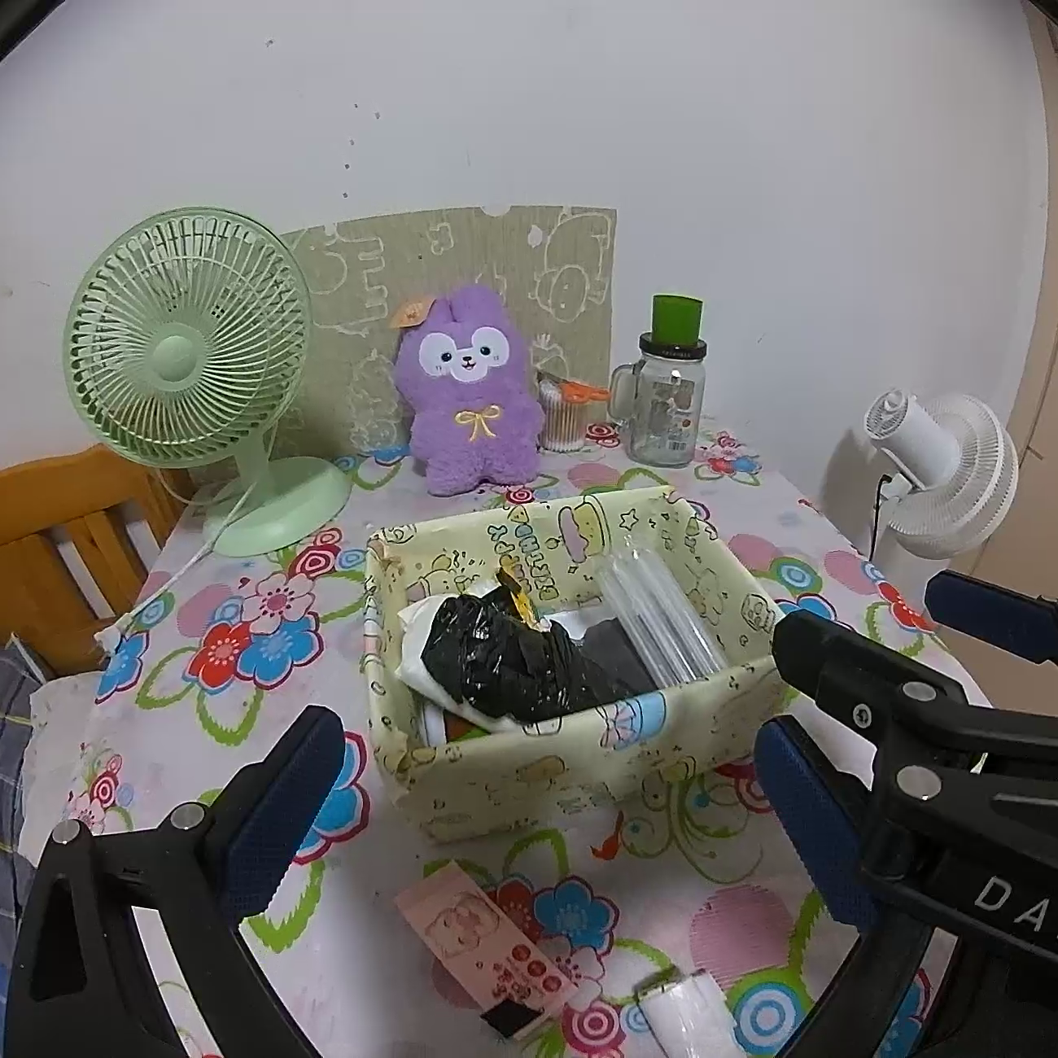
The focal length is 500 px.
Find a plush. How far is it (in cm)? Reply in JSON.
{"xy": [472, 391], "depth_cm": 45.8}
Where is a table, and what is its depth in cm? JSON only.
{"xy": [231, 717], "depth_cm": 28.4}
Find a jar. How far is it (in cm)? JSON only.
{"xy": [663, 400], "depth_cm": 49.2}
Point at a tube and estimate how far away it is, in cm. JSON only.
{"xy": [654, 618], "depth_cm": 26.5}
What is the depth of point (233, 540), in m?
0.421
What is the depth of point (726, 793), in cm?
25.3
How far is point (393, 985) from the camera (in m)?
0.168
